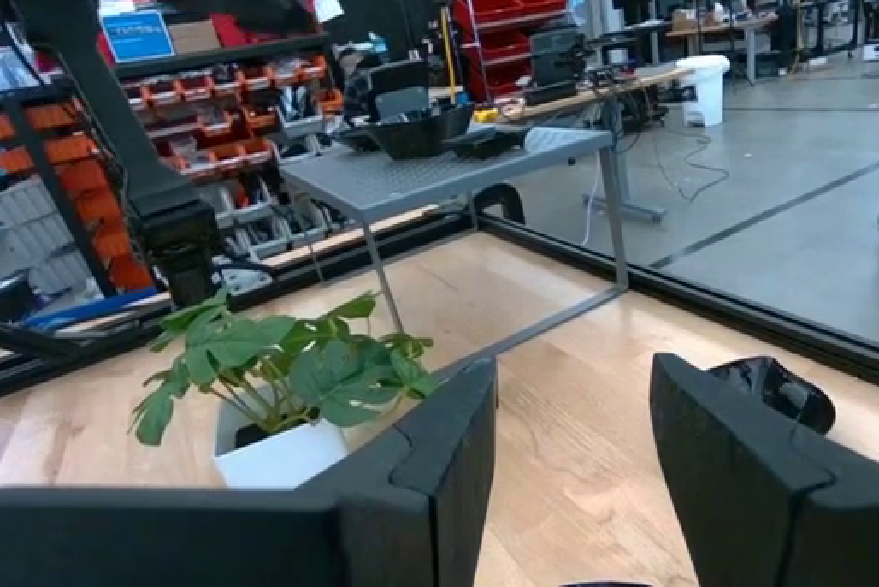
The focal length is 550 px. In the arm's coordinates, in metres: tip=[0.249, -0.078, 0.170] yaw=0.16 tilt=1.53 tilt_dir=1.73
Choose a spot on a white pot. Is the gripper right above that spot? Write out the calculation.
White pot: at (276, 464)
Where the gripper would land: below the picture
Offset right in the picture ≈ -0.182 m
Offset up in the picture ≈ 0.166 m
Picture right, in the arm's axes = (cos(yaw), sin(yaw)) = (cos(0.16), sin(0.16)) = (0.987, 0.159)
Picture up, in the arm's axes = (-sin(yaw), cos(yaw)) = (-0.159, 0.987)
Move = offset right · picture right + offset up · picture up = -0.182 · (0.987, 0.159) + 0.166 · (-0.159, 0.987) = (-0.206, 0.135) m
New position = tip + move = (0.249, -0.078) + (-0.206, 0.135) = (0.043, 0.057) m
Length of the move = √((-0.206)² + 0.135²) = 0.246 m
Lined up (within 0.02 m)? 0.246 ≥ 0.02, so no
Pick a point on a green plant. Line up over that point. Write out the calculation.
Green plant: at (339, 373)
Where the gripper would land: below the picture
Offset right in the picture ≈ -0.124 m
Offset up in the picture ≈ 0.165 m
Picture right, in the arm's axes = (cos(yaw), sin(yaw)) = (cos(0.16), sin(0.16)) = (0.987, 0.159)
Picture up, in the arm's axes = (-sin(yaw), cos(yaw)) = (-0.159, 0.987)
Move = offset right · picture right + offset up · picture up = -0.124 · (0.987, 0.159) + 0.165 · (-0.159, 0.987) = (-0.149, 0.143) m
New position = tip + move = (0.249, -0.078) + (-0.149, 0.143) = (0.100, 0.065) m
Length of the move = √((-0.149)² + 0.143²) = 0.207 m
Lined up before moving (within 0.02 m)? 0.207 ≥ 0.02, so no
